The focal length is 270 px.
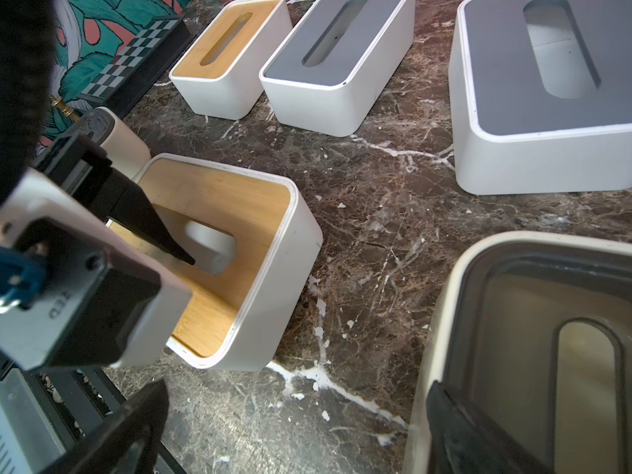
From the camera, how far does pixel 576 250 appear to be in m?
0.145

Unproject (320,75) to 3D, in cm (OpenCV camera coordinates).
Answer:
(0.3, -15.9, 28.5)

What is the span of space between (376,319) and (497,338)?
9.2cm

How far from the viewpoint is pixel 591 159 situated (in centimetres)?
20.0

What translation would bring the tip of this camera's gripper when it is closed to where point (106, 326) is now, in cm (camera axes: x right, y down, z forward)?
(-5.0, -3.0, -2.6)

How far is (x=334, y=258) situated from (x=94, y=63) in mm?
723

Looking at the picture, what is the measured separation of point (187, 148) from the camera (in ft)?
1.287

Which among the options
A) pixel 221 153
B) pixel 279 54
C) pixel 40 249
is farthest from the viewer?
pixel 221 153

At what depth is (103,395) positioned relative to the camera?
0.243 meters

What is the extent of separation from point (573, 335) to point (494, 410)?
0.050 m

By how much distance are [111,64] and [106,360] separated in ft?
2.272

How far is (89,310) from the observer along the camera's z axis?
62 mm

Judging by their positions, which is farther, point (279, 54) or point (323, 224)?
point (279, 54)

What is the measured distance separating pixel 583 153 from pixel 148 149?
0.488 metres

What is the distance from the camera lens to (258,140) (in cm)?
35.7

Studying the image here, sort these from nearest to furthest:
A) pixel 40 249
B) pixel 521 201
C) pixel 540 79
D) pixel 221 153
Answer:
1. pixel 40 249
2. pixel 540 79
3. pixel 521 201
4. pixel 221 153

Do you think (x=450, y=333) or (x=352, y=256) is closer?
(x=450, y=333)

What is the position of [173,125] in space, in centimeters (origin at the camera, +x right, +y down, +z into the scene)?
(-23.9, -17.4, 42.9)

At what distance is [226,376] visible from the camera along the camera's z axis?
224 millimetres

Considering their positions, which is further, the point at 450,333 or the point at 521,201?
the point at 521,201

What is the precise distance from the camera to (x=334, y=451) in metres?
0.185

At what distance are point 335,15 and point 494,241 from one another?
32.2cm

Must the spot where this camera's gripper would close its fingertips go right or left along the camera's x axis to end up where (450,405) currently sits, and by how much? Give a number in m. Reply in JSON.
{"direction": "right", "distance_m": 0.048}

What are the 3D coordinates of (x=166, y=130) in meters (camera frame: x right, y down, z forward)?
(-0.251, -0.165, 0.428)

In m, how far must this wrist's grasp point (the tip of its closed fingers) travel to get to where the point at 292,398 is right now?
0.131

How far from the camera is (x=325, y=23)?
1.093ft

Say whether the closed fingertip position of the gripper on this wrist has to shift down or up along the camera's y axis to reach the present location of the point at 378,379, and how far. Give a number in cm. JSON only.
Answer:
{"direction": "down", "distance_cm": 4.6}
